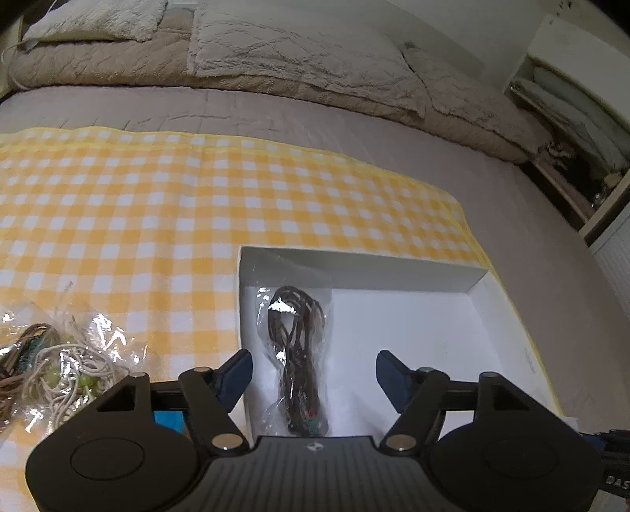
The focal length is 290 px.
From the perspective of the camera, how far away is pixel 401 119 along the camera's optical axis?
74.7 centimetres

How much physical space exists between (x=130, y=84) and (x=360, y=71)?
588 millimetres

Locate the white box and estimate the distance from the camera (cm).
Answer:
[362,267], 27.3 cm

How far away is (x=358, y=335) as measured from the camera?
0.263 meters

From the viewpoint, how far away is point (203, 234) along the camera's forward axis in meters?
0.279

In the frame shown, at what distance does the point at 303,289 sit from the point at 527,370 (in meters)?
0.278

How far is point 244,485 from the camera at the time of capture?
0.153 feet

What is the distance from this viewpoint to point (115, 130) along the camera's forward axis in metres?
0.324

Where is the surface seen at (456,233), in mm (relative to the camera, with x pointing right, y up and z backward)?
(246, 93, -460)

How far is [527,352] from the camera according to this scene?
0.272 m

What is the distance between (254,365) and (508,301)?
0.987 ft

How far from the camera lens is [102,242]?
0.755ft

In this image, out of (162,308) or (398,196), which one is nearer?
(162,308)

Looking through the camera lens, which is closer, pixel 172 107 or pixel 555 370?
pixel 555 370

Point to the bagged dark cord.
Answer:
(295, 353)

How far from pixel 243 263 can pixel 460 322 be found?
258mm

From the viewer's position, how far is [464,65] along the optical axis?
92.6 centimetres

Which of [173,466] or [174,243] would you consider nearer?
[173,466]

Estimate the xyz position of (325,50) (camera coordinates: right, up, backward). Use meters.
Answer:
(0.031, 0.630, -0.591)
